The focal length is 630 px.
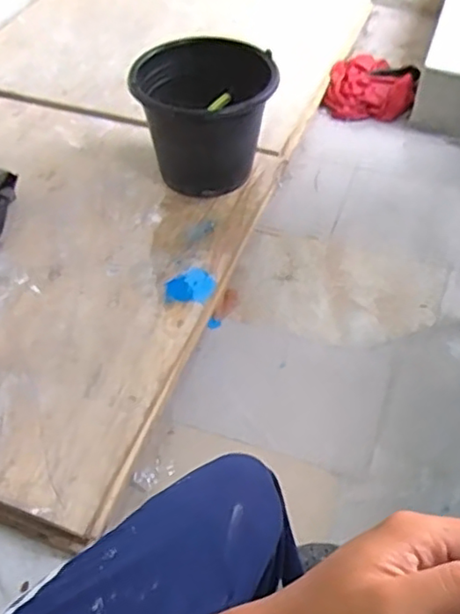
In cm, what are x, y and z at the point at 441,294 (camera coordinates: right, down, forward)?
(47.8, -2.7, 144.5)

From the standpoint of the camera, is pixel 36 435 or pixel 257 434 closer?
pixel 36 435

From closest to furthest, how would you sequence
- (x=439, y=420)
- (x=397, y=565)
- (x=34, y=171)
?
(x=397, y=565) < (x=439, y=420) < (x=34, y=171)

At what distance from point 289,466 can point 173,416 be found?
24.9 cm

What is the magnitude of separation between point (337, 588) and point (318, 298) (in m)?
1.199

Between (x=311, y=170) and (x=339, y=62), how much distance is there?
1.476 feet

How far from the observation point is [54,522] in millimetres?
1010

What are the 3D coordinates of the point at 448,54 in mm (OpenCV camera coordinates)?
(598, -693, 1811)

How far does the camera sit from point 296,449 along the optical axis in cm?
122.9

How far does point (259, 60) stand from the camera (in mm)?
1561

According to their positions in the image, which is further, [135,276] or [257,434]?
[135,276]

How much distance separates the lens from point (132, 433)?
1114 millimetres

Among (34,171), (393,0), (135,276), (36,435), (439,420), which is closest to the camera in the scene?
(36,435)

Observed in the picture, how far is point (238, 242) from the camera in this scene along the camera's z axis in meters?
1.452

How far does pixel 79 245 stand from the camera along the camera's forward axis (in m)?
1.457

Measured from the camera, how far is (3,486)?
3.389 feet

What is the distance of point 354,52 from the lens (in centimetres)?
208.8

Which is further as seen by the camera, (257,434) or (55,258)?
(55,258)

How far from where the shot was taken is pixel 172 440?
1.205 meters

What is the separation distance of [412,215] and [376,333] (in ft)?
1.383

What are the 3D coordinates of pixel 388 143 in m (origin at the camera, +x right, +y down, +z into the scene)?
(0.445, -0.457, 1.829)

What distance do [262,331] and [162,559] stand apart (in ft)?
2.910

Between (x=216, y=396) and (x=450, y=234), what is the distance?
0.727 metres
